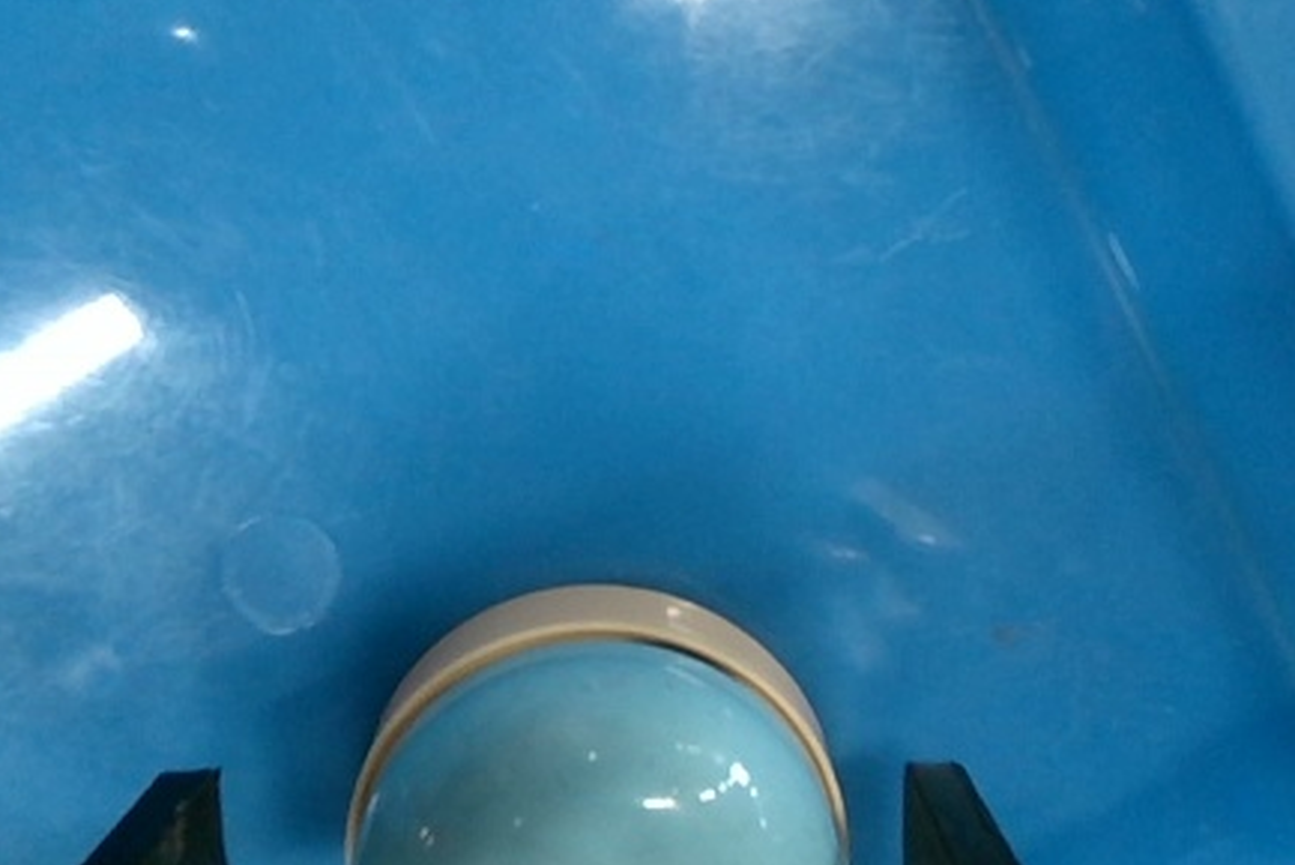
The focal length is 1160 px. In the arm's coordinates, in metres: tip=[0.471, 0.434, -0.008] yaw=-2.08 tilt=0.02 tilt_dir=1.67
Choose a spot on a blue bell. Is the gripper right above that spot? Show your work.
Blue bell: pixel (590, 827)
Where the gripper would land: (561, 788)
Gap right in the image ≈ 0.006 m
Gap up in the image ≈ 0.016 m (as if seen from straight overhead; perspective puts the point's pixel below the landing spot)
Image right, in the arm's axes = (cos(yaw), sin(yaw)) = (cos(-2.08), sin(-2.08)) = (-0.487, -0.873)
Image up, in the arm's axes = (-sin(yaw), cos(yaw)) = (0.873, -0.487)
Move = gap right × image right + gap up × image up = 0.006 × (-0.487, -0.873) + 0.016 × (0.873, -0.487) = (0.011, -0.013) m
Goal = tip + move = (0.471, 0.434) + (0.011, -0.013) = (0.482, 0.421) m
Distance to move = √(0.011² + (-0.013)²) = 0.017 m
Lined up (within 0.02 m)? 0.017 < 0.02, so yes
